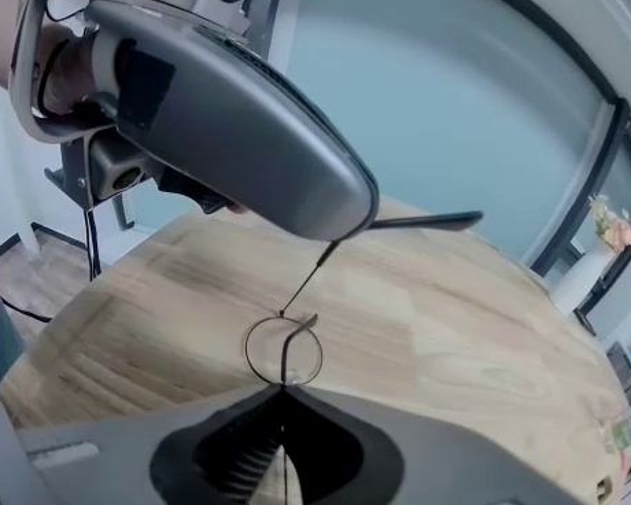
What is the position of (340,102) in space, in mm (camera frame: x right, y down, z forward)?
(120, -614, 786)

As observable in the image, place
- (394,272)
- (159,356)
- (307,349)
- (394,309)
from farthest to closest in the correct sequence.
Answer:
1. (394,272)
2. (394,309)
3. (307,349)
4. (159,356)

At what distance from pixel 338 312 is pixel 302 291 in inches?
1.45

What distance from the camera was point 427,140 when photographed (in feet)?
2.67

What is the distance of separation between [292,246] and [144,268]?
0.522 ft

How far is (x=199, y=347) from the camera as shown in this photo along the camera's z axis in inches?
4.44

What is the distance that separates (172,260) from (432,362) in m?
0.26

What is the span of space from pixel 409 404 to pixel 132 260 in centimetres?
26.8

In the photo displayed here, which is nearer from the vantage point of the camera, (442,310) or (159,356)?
(159,356)

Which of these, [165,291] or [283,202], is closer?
[283,202]

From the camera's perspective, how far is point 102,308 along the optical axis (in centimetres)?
10.5

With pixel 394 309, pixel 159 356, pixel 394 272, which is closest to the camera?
pixel 159 356

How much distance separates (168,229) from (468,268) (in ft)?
1.60

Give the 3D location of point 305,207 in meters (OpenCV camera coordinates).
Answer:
(-0.003, -0.016, 0.075)

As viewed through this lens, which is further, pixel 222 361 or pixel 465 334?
pixel 465 334

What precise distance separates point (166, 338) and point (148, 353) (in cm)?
1.6

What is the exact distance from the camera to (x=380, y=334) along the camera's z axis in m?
0.17

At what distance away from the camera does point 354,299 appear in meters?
0.20

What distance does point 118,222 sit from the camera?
1116 mm

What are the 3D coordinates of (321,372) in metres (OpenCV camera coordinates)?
(0.006, 0.080, 0.127)

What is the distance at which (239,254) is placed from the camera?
0.20 meters

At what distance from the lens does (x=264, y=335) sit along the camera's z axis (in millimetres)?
137

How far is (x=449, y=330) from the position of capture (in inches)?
7.92
